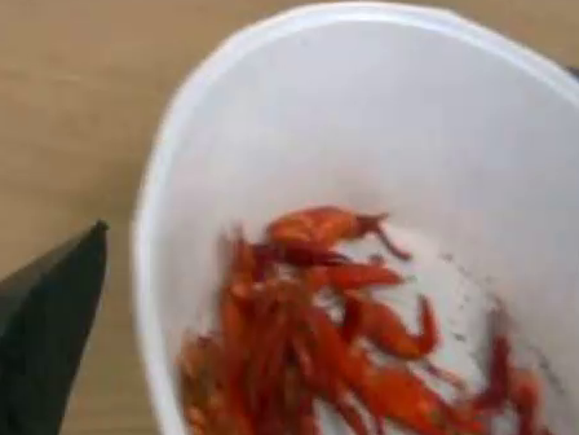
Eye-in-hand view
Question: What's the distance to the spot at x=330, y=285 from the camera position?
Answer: 0.296m.

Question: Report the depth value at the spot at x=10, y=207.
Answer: 0.315m.

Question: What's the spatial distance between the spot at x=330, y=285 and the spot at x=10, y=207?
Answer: 0.161m.

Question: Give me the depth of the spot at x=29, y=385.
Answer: 0.097m.

